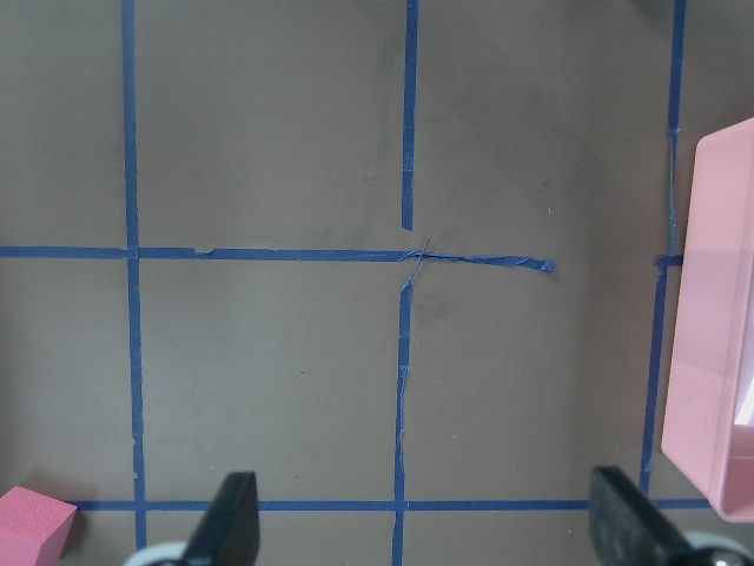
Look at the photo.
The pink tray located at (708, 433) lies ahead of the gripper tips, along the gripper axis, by 28 centimetres.
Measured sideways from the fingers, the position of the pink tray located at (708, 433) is 25 centimetres right.
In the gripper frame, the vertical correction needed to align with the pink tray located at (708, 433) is 9 centimetres down.
